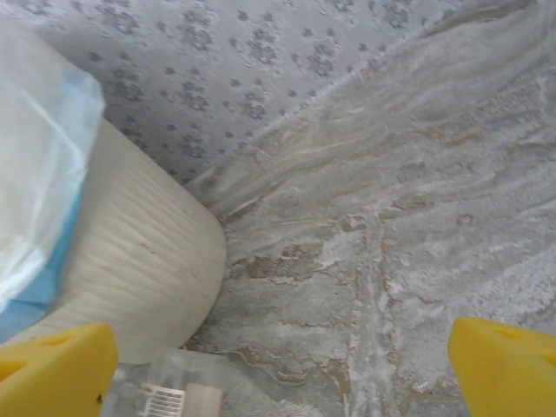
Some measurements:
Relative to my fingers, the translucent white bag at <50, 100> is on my left.
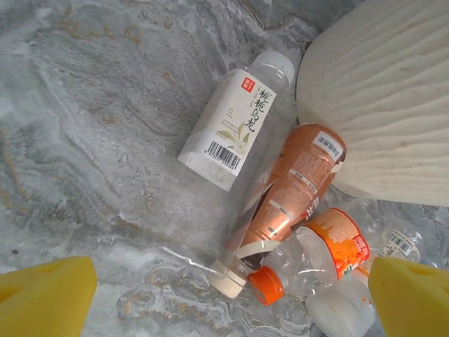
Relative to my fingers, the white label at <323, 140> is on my right.
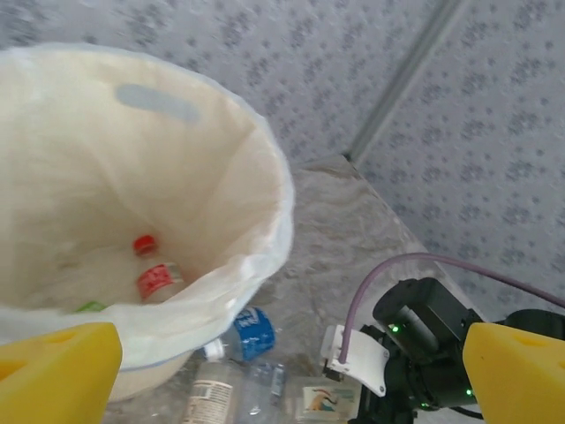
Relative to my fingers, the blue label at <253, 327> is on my left.
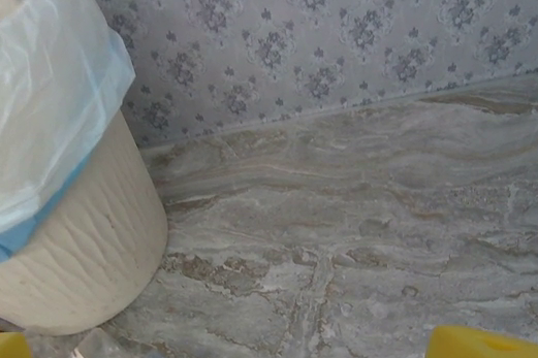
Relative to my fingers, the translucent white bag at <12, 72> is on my left.
